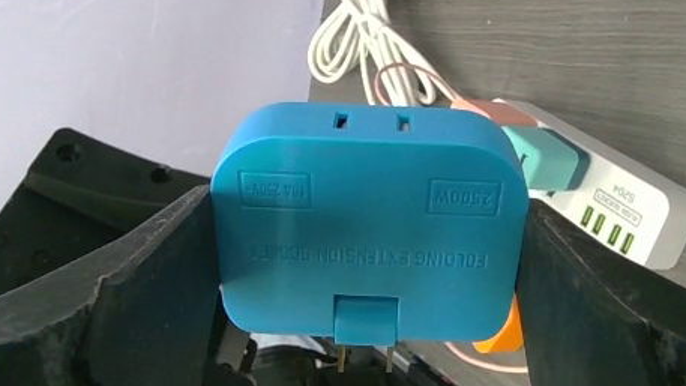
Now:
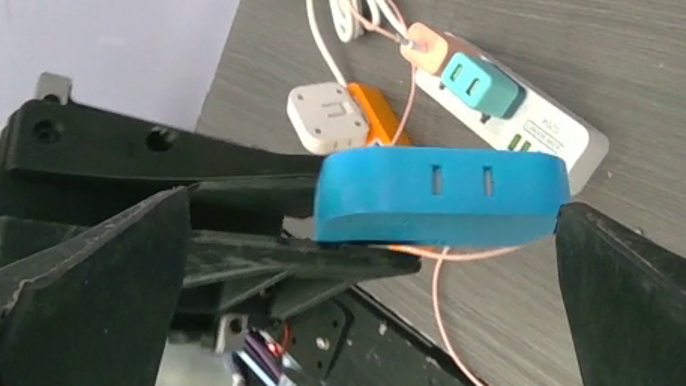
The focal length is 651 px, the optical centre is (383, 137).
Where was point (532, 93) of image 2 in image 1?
[596, 157]
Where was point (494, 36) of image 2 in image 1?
[553, 93]
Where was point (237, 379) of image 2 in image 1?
out of view
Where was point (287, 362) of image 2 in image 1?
out of view
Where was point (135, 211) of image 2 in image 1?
on the gripper
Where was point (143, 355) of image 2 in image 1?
on the gripper
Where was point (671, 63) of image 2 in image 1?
out of view
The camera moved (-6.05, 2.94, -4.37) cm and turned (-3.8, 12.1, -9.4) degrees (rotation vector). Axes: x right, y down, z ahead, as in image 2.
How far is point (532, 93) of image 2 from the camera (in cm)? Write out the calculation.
In image 1: (596, 157)
Lens distortion: small
With the camera's turn undone = (596, 157) rotated by (3.8, -12.1, 9.4) degrees = (450, 136)
Parallax in x = 450 - 532 = -82 px
Pixels from centre = 450 - 383 = 67 px
Depth = (focal length × move right - pixels from centre × move ahead) / parallax = (651 × (-6.05) - 67 × (-4.37)) / (-82) = (-3938.55 - (-292.79)) / (-82) = -3645.76 / (-82) = 44.5 cm
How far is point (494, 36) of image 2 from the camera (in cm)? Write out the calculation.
In image 1: (553, 93)
Lens distortion: small
With the camera's turn undone = (553, 93) rotated by (3.8, -12.1, 9.4) degrees = (421, 68)
Parallax in x = 421 - 494 = -73 px
Pixels from centre = 421 - 383 = 38 px
Depth = (focal length × move right - pixels from centre × move ahead) / parallax = (651 × (-6.05) - 38 × (-4.37)) / (-73) = (-3938.55 - (-166.06)) / (-73) = -3772.49 / (-73) = 51.7 cm
